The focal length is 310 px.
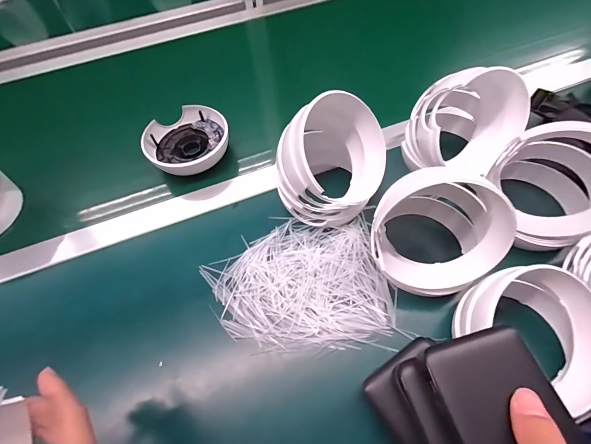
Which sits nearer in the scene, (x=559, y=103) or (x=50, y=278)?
(x=50, y=278)

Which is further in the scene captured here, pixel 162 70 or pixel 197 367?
pixel 162 70

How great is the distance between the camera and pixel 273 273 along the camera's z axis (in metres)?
0.35

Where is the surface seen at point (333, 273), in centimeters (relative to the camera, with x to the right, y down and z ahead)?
(4.2, 5.8, 34.6)

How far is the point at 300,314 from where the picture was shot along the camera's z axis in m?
0.32

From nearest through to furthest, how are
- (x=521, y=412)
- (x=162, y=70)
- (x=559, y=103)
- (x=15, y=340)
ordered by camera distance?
(x=521, y=412)
(x=15, y=340)
(x=559, y=103)
(x=162, y=70)

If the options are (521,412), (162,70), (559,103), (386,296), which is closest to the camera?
(521,412)

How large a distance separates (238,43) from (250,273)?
2.041 ft

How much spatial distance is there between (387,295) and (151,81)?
0.57 metres

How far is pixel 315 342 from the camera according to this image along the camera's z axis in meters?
0.31

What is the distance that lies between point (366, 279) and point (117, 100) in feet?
1.65

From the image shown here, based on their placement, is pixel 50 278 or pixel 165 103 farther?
pixel 165 103

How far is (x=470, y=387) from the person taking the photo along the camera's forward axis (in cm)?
20.2

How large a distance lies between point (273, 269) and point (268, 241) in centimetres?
4.0

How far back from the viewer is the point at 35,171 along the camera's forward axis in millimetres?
427

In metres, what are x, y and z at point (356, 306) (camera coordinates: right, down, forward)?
(0.065, 0.090, 0.328)

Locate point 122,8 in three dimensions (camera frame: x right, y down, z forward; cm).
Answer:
(-52.0, -64.2, 92.8)

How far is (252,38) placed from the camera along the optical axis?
74.9cm

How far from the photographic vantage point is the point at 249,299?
0.34m

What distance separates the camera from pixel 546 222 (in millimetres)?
336

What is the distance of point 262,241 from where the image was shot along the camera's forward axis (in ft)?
1.23

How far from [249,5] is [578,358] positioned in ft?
2.60

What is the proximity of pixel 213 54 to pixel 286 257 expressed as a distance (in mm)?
572
